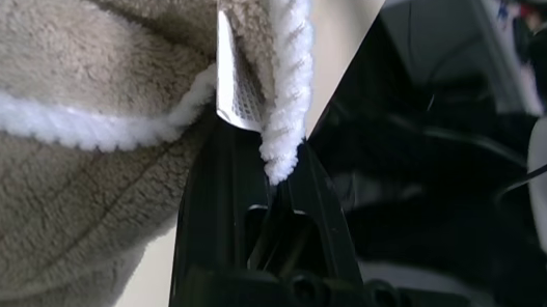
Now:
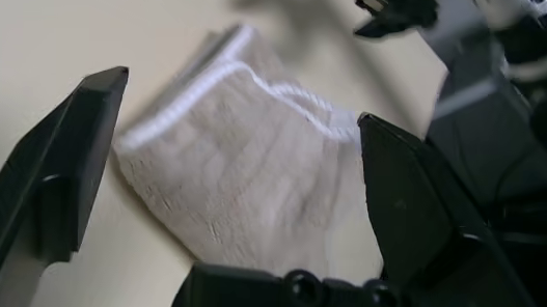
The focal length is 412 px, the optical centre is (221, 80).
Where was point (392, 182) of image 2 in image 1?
on the gripper
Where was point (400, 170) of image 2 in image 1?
on the gripper
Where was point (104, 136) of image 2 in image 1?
on the gripper
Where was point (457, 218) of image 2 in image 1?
on the gripper
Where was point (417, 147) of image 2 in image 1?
on the gripper
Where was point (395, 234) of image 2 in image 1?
on the gripper
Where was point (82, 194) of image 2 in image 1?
on the gripper
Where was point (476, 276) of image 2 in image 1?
on the gripper
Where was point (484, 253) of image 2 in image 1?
on the gripper
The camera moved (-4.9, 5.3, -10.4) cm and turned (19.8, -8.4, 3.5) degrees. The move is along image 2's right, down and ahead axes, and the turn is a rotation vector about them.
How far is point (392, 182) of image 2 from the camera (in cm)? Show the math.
In image 1: it moves with the camera, so can't triangulate
Depth: about 10.2 cm
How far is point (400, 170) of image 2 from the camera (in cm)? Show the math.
In image 1: it moves with the camera, so can't triangulate
Depth: about 10.0 cm
